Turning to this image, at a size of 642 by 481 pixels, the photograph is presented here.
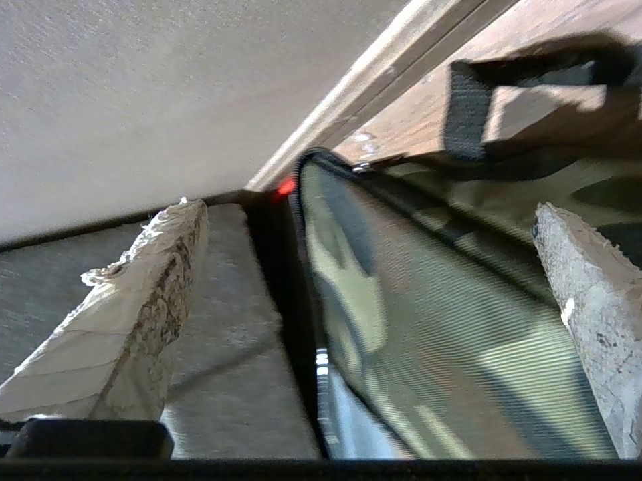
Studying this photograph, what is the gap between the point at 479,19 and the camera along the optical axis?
1.047ft

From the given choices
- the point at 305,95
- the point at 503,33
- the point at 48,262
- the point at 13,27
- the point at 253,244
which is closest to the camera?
the point at 13,27

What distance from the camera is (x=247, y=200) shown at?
2.561 feet

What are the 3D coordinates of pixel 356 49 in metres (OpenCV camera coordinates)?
(0.030, -0.160, 0.360)

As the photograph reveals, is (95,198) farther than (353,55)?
Yes

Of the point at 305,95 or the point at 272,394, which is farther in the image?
the point at 272,394

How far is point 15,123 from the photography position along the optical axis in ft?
1.012

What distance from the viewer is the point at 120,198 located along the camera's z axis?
56.6 cm

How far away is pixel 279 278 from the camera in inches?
31.25

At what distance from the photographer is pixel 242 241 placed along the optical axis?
0.726 meters

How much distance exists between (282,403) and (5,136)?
571 millimetres

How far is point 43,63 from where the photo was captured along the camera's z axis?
0.252 metres

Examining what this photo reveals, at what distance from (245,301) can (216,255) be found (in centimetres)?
8.9

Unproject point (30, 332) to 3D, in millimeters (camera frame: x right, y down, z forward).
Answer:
(-391, 124, 589)

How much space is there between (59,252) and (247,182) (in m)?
0.290

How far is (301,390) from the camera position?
76.9 centimetres

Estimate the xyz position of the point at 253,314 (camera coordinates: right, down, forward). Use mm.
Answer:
(-110, 122, 712)

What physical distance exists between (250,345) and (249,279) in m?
0.107

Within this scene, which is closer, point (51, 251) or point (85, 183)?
point (85, 183)

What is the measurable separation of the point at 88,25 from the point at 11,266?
49.2cm

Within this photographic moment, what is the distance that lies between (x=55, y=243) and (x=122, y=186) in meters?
0.189

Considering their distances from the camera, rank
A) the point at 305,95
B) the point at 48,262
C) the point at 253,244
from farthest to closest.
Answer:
the point at 253,244
the point at 48,262
the point at 305,95

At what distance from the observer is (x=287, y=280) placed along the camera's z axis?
0.799 metres
